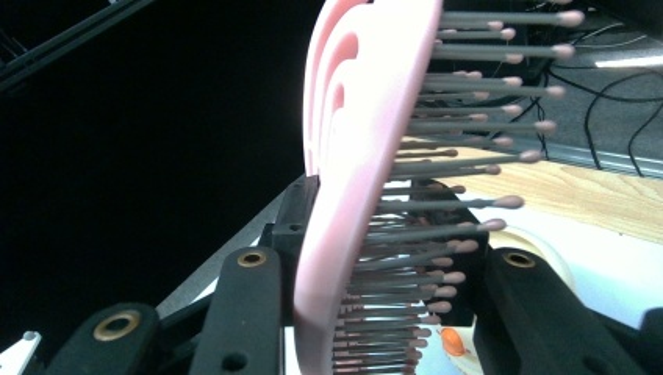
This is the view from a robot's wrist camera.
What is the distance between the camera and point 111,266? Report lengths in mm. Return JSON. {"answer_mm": 1045}
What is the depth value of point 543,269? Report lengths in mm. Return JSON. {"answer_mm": 69}
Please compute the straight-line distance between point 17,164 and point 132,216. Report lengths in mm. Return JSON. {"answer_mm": 298}
